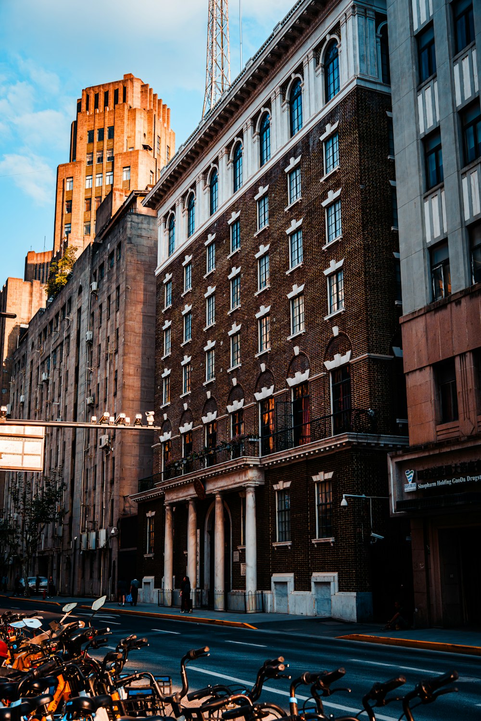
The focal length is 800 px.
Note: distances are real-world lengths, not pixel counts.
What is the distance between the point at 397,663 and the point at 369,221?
21.1 m

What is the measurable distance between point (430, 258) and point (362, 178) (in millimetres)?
6725

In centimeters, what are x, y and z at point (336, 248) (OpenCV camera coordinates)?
(432, -505, 3606)

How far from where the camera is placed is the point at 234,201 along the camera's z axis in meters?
47.1

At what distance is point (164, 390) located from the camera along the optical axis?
181ft

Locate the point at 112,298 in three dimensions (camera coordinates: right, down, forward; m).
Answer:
(-10.78, -5.22, 67.69)

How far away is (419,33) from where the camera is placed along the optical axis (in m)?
31.8

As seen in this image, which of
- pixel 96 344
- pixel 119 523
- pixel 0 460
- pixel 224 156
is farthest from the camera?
pixel 96 344

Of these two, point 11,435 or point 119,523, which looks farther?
point 119,523

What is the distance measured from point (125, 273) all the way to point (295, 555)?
34077mm

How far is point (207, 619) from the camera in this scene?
34656 mm

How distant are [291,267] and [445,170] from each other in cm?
1177

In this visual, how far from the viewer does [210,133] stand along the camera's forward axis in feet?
164

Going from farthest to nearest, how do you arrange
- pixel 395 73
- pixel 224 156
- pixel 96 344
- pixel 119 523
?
1. pixel 96 344
2. pixel 119 523
3. pixel 224 156
4. pixel 395 73

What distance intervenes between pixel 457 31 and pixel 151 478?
34493mm

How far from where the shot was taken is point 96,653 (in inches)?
810

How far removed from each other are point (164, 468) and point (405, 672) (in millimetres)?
38355

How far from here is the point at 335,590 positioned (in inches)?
1268

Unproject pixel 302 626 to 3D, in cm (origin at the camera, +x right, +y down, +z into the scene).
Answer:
(232, 997, 3008)

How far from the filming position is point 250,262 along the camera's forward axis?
44.2m

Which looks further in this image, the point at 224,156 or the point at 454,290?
the point at 224,156

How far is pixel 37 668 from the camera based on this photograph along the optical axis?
26.2 feet

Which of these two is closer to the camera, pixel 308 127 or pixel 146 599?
pixel 308 127
